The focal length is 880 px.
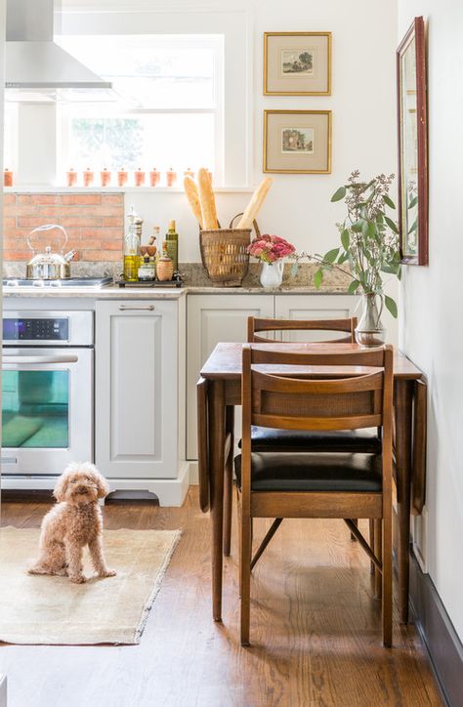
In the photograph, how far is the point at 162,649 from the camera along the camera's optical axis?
2486mm

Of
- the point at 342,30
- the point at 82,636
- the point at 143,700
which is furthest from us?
the point at 342,30

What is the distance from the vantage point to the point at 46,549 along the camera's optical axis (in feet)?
10.2

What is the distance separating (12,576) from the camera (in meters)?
3.08

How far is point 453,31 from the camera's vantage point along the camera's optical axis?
2205 millimetres

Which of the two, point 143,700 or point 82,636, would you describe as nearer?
point 143,700

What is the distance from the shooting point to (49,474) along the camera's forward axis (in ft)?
13.5

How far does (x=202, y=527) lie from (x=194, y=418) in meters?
0.81

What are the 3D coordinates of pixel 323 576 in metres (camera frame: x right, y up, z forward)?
(0.33, -0.79, 3.11)

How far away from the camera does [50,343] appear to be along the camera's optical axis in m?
4.08

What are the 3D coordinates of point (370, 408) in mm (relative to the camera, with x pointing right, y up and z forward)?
(391, -155, 2463)

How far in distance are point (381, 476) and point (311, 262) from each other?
242 cm

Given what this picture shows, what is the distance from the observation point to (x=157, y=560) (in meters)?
3.27

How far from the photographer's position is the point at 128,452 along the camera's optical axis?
4.11 m

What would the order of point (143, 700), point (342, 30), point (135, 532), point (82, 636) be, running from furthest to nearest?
point (342, 30) → point (135, 532) → point (82, 636) → point (143, 700)

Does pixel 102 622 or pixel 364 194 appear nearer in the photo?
pixel 102 622

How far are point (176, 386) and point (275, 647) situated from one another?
1767 millimetres

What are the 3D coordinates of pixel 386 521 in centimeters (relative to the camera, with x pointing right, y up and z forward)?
(44, -48, 251)

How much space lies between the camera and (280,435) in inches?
119

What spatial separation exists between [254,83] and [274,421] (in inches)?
111

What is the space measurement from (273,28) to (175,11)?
1.78ft

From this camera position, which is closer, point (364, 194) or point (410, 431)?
point (410, 431)

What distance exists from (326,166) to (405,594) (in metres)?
2.69
